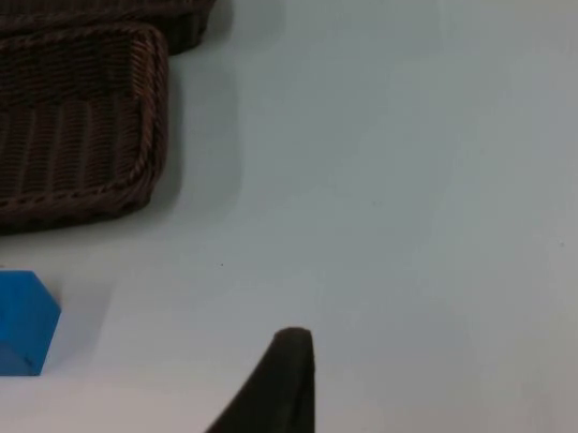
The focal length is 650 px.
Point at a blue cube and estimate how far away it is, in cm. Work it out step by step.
Pixel: (29, 312)
Endpoints: (30, 271), (30, 375)
Apparent span = 375 − 271 = 104 px
Actual span ≈ 6.6 cm
Distance from the camera = focal length × actual span / apparent span = 650 × 6.6 / 104 = 41.2 cm
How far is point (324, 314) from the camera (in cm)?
43.4
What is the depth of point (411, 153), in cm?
52.3
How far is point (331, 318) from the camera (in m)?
0.432
